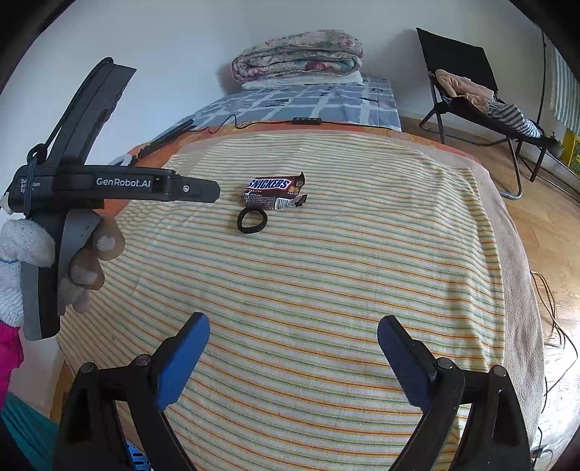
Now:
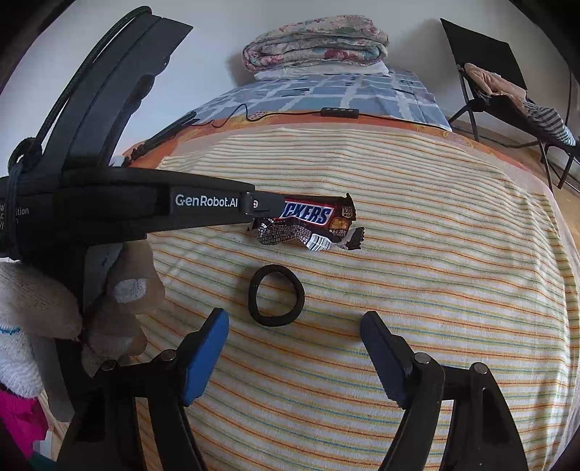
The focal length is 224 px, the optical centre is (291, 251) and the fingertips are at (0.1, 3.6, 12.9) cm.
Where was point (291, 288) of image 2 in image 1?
[261, 217]
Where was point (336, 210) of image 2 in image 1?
[293, 182]
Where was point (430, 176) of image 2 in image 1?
[357, 159]
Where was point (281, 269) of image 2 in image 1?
[255, 208]
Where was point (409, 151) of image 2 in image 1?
[347, 146]
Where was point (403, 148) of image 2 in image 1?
[343, 144]
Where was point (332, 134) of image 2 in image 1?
[295, 137]
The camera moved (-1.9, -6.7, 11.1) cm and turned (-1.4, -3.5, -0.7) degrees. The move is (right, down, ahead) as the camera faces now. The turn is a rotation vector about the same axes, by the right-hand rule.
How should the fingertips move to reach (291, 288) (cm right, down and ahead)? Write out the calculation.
In image 1: (261, 217)
Lens distortion: small
Corrected for the turn = (261, 217) rotated by (1.4, 3.5, 0.7) degrees = (275, 211)
Disparity in y = 211 - 288 = -77 px
Pixels from centre = 211 - 251 = -40 px
Depth = (focal length * move down - pixels from centre * move ahead) / disparity = (224 * (-6.7) - (-40) * 11.1) / (-77) = (-1500.8 - (-444)) / (-77) = -1056.8 / (-77) = 13.7 cm
Right of the camera = (x - centre x) * depth / focal length = (291 - 291) * 13.7 / 224 = 0.0 cm
Down from the camera = (y - centre y) * depth / focal length = (288 - 251) * 13.7 / 224 = 2.3 cm
Offset = (right, down, depth) - fingertips = (0.0, 2.3, 13.7) - (0.1, 3.6, 12.9) = (-0.1, -1.3, 0.8) cm
Between the fingers? maybe
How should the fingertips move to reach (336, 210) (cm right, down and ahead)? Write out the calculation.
In image 1: (293, 182)
Lens distortion: too large to triangulate
Depth ~ 14.5 cm
Right of the camera = (x - centre x) * depth / focal length = (336 - 291) * 14.5 / 224 = 2.9 cm
Down from the camera = (y - centre y) * depth / focal length = (210 - 251) * 14.5 / 224 = -2.7 cm
Offset = (right, down, depth) - fingertips = (2.9, -2.7, 14.5) - (0.1, 3.6, 12.9) = (2.8, -6.3, 1.6) cm
Between the fingers? no
